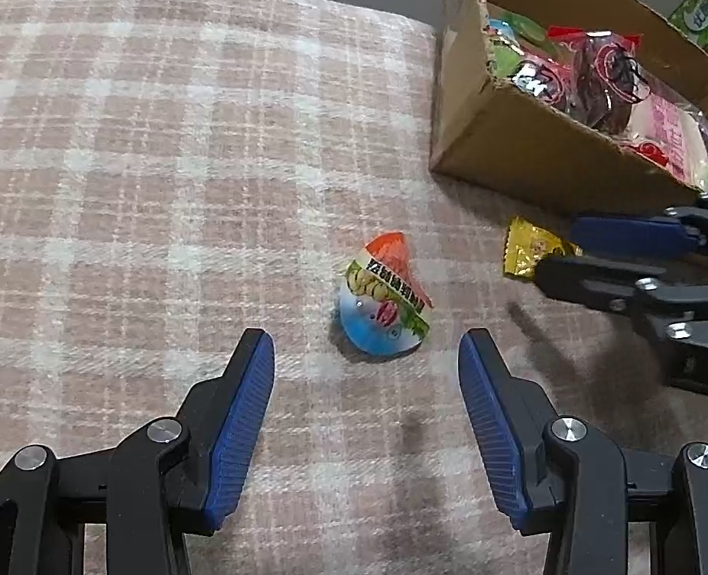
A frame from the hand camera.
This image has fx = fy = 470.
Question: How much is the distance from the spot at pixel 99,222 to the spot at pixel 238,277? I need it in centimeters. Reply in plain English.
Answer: The distance from the spot at pixel 99,222 to the spot at pixel 238,277 is 5.8 cm.

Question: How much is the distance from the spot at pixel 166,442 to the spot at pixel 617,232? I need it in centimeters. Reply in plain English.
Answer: The distance from the spot at pixel 166,442 to the spot at pixel 617,232 is 19.0 cm.

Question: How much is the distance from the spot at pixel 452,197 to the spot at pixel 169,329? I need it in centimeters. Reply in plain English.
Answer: The distance from the spot at pixel 452,197 to the spot at pixel 169,329 is 13.4 cm.

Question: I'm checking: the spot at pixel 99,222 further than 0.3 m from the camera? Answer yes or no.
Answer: no

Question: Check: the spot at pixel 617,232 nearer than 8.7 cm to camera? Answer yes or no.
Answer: no

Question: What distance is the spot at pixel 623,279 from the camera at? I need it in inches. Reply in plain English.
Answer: The spot at pixel 623,279 lies at roughly 5.9 in from the camera.

